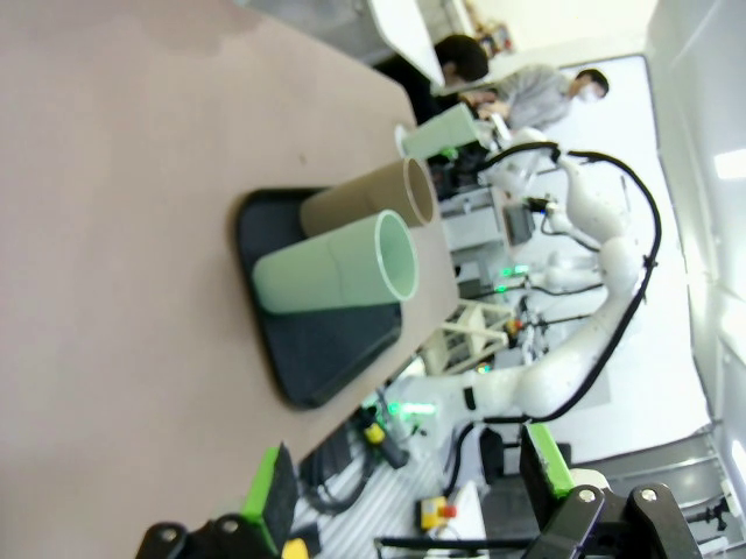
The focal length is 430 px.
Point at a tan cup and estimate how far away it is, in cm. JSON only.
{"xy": [400, 186], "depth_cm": 46.7}
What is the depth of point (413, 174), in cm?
52.1
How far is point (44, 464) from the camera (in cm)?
21.1
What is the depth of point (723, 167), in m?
2.191
